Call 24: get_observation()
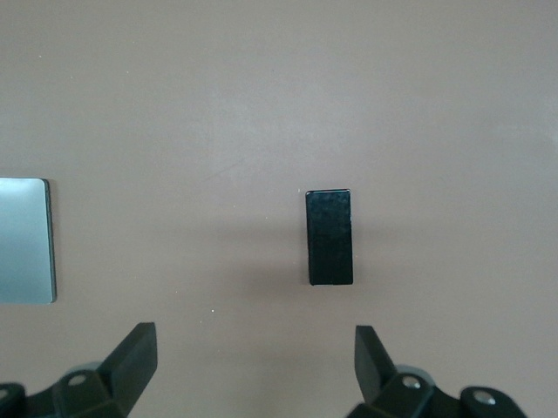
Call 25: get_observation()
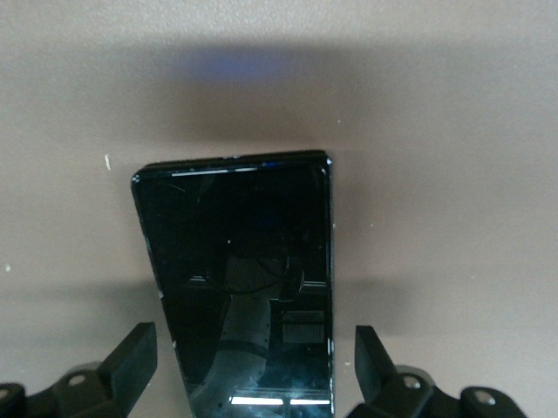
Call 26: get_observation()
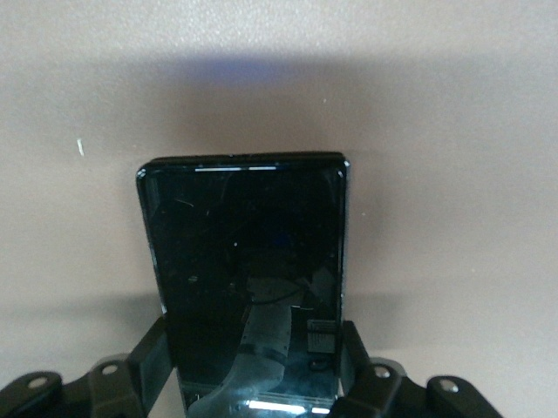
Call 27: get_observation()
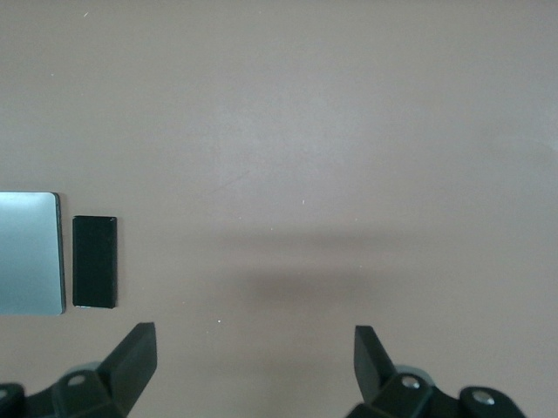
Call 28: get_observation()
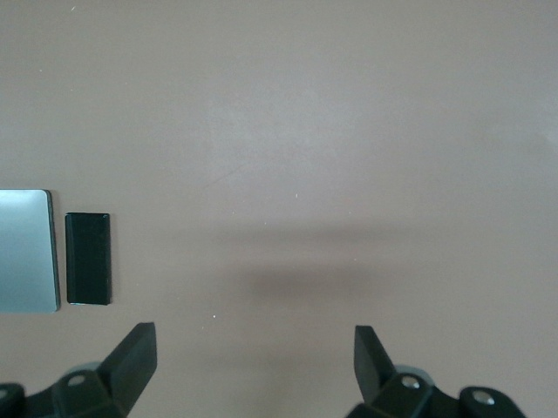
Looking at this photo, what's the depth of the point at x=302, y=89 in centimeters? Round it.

54 cm.

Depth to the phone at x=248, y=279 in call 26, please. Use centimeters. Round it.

12 cm.

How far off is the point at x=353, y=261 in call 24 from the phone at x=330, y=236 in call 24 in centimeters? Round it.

6 cm.

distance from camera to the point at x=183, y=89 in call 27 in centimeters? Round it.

55 cm.

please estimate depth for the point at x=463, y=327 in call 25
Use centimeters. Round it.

16 cm.

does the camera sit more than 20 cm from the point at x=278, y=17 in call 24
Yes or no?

Yes.

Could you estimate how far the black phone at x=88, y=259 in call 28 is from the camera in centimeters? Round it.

57 cm.

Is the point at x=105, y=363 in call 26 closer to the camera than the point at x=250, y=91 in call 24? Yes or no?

Yes.

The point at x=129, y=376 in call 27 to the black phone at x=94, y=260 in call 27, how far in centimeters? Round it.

52 cm.

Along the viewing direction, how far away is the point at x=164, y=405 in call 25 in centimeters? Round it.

18 cm.

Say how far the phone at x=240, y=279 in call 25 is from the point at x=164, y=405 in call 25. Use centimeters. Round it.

10 cm.

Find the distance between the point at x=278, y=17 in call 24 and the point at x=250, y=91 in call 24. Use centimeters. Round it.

12 cm.

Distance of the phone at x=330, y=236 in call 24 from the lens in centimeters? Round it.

54 cm.

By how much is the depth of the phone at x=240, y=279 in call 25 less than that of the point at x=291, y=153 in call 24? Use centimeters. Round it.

41 cm.

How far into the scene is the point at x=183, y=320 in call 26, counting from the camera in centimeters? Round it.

13 cm.

